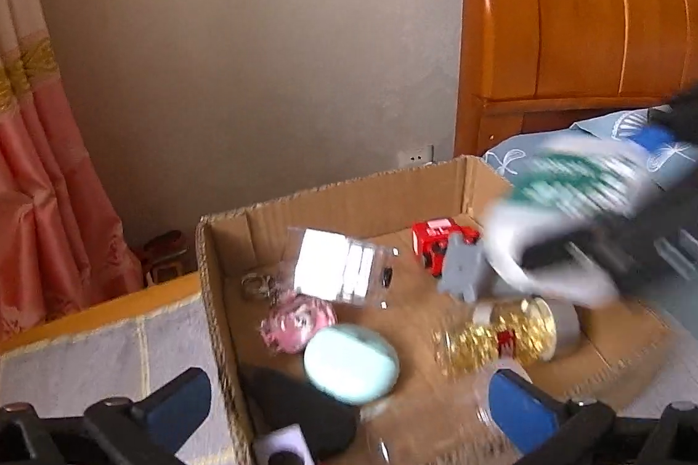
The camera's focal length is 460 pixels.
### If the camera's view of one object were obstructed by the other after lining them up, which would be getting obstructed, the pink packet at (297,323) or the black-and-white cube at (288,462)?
The pink packet.

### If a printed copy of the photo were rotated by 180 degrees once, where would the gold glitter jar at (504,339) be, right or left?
Left.

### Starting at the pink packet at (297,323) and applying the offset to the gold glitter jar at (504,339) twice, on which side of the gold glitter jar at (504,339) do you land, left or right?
Right.

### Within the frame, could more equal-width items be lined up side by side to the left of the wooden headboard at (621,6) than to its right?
Yes.

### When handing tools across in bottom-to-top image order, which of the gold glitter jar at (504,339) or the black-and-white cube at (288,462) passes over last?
The gold glitter jar.

